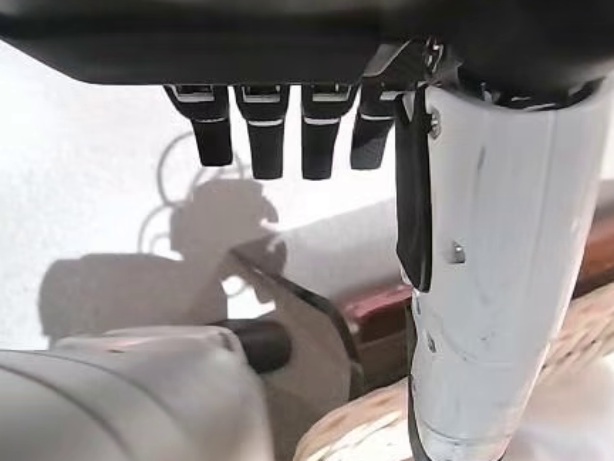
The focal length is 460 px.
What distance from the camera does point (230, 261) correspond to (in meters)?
0.553

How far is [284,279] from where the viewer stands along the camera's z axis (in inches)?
22.41

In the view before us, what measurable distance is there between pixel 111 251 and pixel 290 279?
8.30 inches

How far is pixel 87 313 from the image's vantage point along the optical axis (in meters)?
0.512

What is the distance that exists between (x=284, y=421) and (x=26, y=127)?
17.64 inches

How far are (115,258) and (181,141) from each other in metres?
0.155

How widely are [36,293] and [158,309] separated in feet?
0.426

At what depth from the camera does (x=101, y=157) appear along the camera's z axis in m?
0.522

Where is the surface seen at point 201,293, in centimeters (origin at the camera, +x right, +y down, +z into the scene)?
(-12.4, 7.4, 54.2)

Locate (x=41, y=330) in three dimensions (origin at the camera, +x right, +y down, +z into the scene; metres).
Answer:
(-0.287, 0.108, 0.500)

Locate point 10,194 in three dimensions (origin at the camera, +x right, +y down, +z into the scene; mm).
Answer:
(-325, -40, 499)

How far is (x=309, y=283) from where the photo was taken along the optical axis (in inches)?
22.71

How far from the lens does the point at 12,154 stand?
49.9 centimetres

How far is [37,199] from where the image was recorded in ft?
1.657

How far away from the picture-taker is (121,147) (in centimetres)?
52.8

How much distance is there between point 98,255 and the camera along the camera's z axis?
20.41 inches
